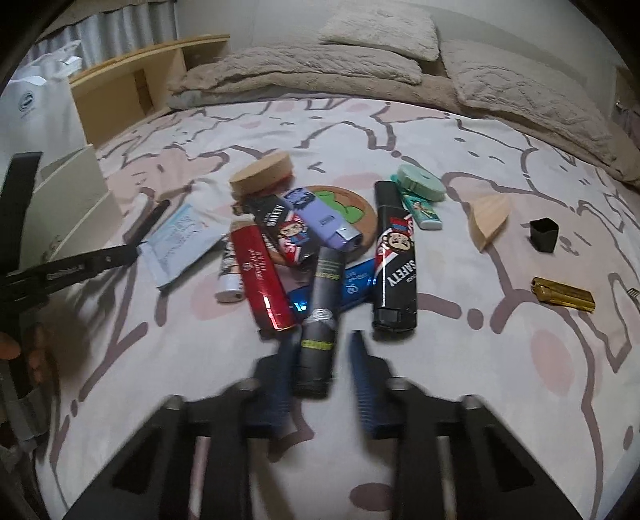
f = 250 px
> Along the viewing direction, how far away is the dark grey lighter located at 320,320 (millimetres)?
117 millimetres
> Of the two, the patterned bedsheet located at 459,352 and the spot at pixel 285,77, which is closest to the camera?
The patterned bedsheet located at 459,352
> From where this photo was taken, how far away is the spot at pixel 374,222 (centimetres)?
17.6 centimetres
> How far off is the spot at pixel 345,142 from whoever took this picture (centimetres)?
29.4 centimetres
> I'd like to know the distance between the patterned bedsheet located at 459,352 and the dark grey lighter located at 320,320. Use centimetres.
7.7 centimetres
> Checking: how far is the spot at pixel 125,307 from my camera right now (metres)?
0.147 metres
